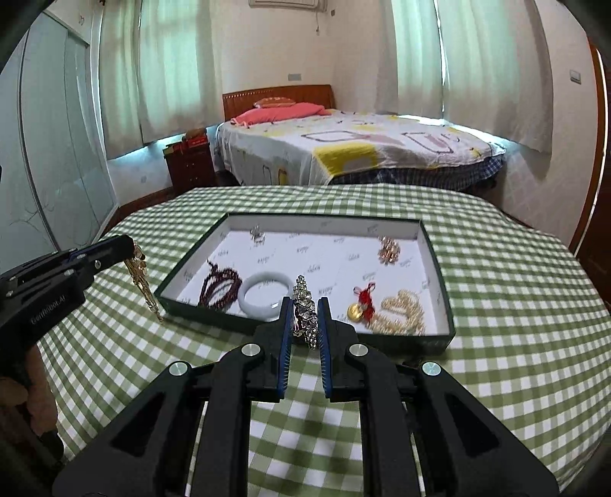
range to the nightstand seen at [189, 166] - 77.7 in
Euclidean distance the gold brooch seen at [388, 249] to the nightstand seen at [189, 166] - 86.4 in
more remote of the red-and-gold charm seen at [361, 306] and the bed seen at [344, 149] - The bed
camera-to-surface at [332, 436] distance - 5.6 in
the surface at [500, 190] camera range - 48.2 in
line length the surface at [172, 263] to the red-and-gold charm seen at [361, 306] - 12.2 in
